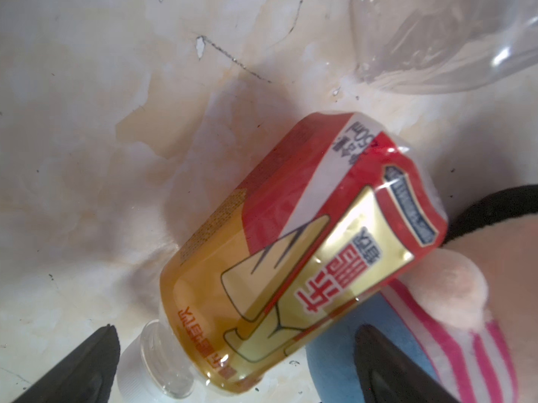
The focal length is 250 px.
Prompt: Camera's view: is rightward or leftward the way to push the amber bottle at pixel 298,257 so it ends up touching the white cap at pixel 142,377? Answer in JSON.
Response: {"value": "leftward"}

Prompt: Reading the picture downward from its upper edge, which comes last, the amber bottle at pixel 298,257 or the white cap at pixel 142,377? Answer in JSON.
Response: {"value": "the white cap"}

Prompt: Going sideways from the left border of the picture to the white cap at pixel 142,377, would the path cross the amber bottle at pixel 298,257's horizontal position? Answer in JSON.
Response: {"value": "no"}

